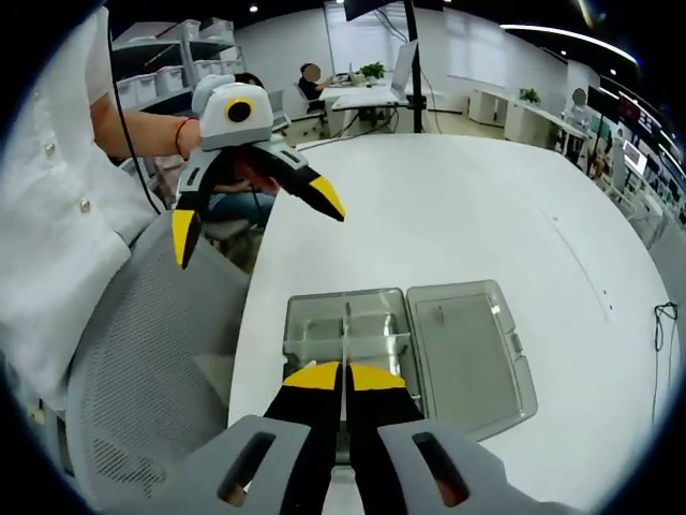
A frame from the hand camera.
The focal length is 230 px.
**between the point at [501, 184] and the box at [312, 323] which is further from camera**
The point at [501, 184]

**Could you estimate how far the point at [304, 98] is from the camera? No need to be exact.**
275 centimetres

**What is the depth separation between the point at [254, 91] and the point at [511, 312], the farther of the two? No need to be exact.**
7 centimetres

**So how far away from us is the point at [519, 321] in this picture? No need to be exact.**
21 centimetres

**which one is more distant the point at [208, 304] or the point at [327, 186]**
The point at [208, 304]

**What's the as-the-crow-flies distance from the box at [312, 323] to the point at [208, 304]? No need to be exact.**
13 centimetres

